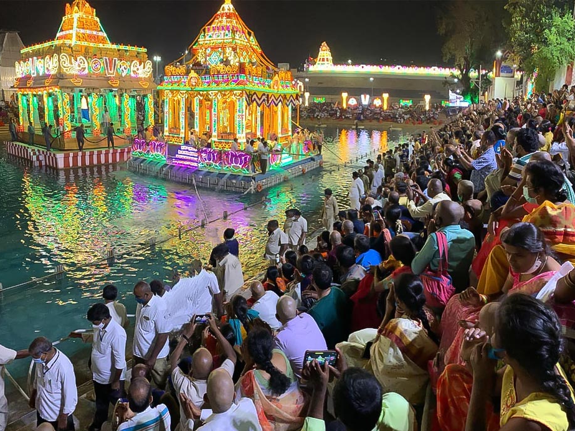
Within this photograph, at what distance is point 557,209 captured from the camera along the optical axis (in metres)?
3.05

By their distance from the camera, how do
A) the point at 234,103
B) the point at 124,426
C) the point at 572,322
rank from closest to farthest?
the point at 572,322
the point at 124,426
the point at 234,103

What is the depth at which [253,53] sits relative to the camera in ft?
73.0

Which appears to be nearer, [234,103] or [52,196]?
[52,196]

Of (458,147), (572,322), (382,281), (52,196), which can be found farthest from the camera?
(52,196)

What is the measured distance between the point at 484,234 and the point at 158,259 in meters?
6.48

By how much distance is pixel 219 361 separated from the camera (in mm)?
3922

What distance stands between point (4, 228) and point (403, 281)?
1138 centimetres

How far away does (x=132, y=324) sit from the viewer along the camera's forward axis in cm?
687

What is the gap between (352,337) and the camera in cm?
343

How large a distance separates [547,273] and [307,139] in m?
19.5

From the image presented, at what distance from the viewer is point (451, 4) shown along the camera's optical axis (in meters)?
35.9

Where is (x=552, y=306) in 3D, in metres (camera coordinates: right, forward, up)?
(1.25, 2.32, -0.43)

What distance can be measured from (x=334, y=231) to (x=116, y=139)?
20.7 m

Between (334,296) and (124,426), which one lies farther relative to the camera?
(334,296)

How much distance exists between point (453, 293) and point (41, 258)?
28.1ft

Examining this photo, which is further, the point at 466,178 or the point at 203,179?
the point at 203,179

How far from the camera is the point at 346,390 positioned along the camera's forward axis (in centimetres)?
228

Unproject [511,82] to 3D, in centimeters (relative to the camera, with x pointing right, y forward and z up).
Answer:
(1608, 3543, 956)

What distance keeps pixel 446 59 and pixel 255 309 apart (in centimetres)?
3828

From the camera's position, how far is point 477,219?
16.0 ft

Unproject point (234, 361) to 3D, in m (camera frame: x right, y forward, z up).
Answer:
(-0.42, 3.84, -1.15)

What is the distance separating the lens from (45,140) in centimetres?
2246
